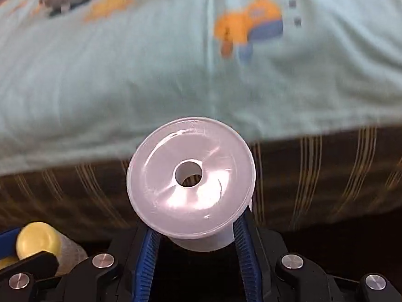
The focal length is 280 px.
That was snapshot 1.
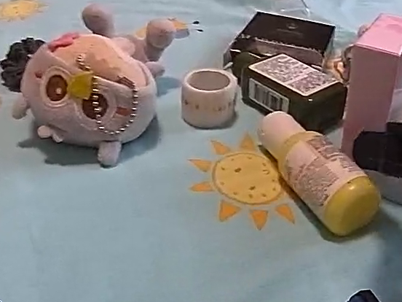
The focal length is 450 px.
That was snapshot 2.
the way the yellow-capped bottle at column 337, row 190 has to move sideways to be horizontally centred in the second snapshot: left.
